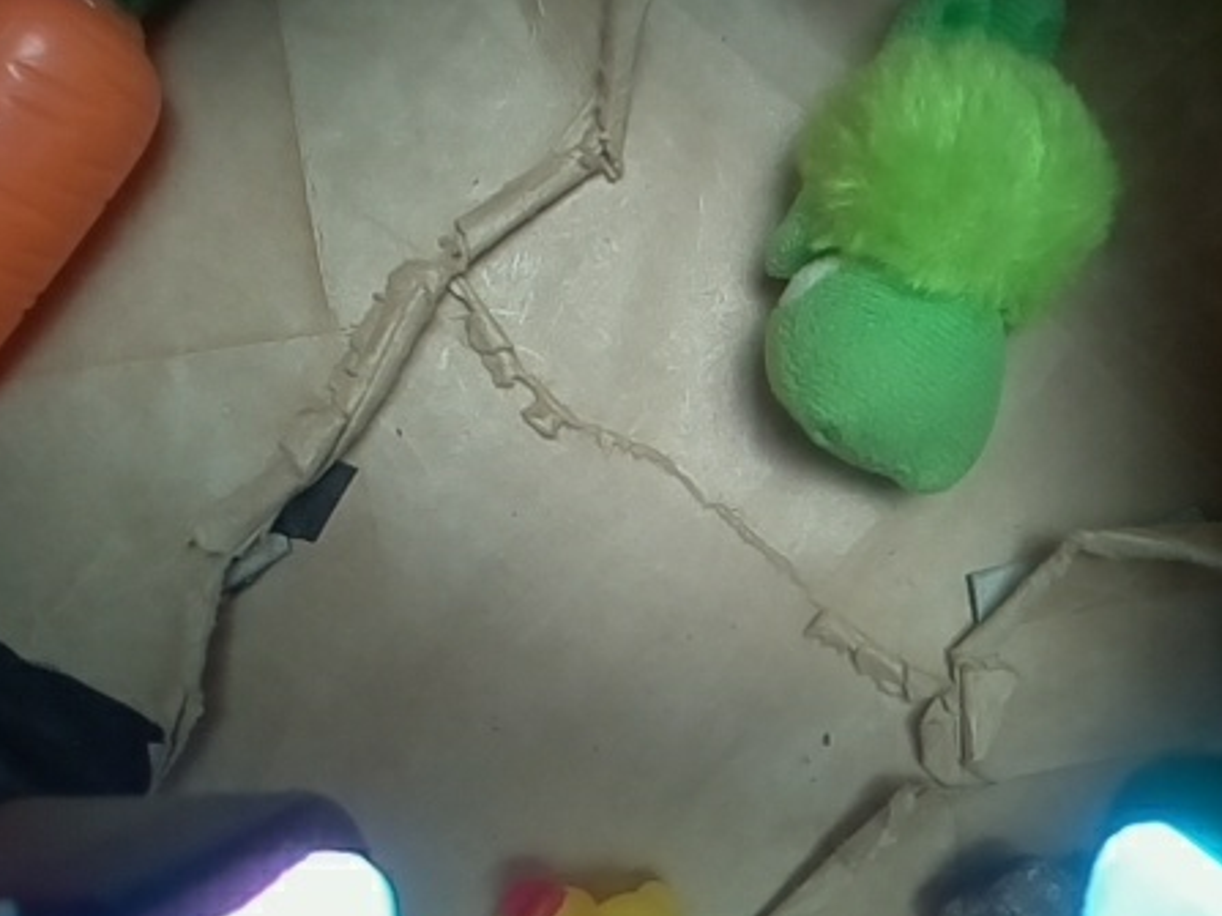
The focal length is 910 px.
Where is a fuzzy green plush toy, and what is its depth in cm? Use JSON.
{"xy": [952, 203], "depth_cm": 11.6}
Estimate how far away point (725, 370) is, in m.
0.152
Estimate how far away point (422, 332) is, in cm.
14.1
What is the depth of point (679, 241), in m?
0.149
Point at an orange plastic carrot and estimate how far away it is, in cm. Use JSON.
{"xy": [28, 108], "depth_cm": 10.7}
